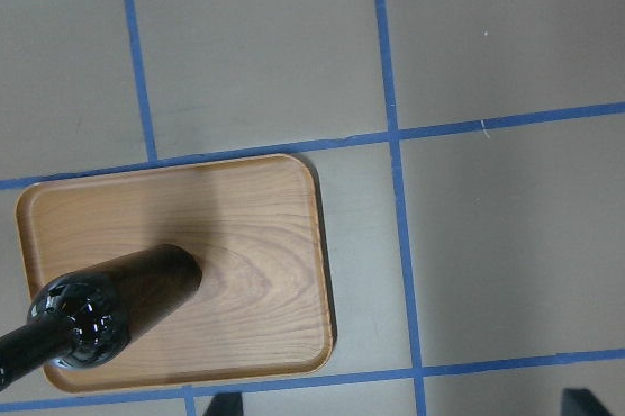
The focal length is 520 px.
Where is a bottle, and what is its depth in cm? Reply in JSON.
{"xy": [119, 305], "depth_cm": 38.2}
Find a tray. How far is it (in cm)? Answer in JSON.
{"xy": [265, 270], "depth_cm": 52.7}
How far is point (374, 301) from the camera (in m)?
0.525
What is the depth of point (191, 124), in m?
0.517
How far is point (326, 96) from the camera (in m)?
0.505
